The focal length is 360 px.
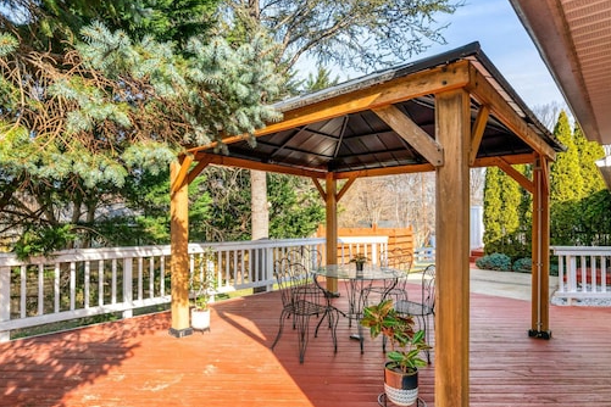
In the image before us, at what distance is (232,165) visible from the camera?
5.06m

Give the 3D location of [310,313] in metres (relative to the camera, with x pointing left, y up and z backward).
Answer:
(-0.04, -1.19, -3.87)

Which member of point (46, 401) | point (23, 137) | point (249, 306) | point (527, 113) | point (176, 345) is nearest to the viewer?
point (23, 137)

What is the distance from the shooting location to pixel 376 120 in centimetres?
477

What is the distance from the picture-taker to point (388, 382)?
244 centimetres

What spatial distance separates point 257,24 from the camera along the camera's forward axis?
7411mm

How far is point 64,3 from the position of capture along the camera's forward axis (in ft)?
10.4

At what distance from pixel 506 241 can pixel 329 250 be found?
7.38 meters

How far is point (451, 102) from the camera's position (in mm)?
2354

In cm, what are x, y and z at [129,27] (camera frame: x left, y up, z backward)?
(197, 197, -402)

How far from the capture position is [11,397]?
2650 millimetres

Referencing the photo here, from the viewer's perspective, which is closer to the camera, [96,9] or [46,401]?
[46,401]

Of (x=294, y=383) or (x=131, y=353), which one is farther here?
(x=131, y=353)

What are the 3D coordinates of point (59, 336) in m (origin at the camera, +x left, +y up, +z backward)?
(2.98, -1.62, -4.14)

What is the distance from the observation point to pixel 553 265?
32.5 feet

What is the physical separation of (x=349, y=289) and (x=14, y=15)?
6469mm

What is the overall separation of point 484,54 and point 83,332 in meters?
5.03

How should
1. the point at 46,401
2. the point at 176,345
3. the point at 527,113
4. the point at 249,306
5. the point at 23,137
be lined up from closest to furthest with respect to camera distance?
1. the point at 23,137
2. the point at 46,401
3. the point at 527,113
4. the point at 176,345
5. the point at 249,306

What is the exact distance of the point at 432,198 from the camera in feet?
64.4

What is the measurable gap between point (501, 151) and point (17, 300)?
7903 mm

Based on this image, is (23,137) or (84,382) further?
(84,382)

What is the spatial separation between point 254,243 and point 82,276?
121 inches

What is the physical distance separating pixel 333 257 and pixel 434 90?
4.32 metres
